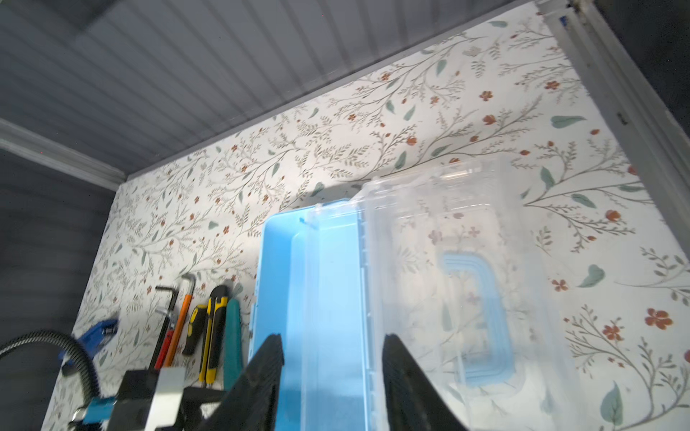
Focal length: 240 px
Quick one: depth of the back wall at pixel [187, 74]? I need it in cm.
50.7 cm
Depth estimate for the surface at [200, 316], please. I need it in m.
0.433 m
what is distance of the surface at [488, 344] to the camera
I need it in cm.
26.3 cm
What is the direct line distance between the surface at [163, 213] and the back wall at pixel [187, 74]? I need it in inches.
12.6 in
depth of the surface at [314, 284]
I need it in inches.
14.8 in
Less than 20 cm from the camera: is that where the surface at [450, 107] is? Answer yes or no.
no
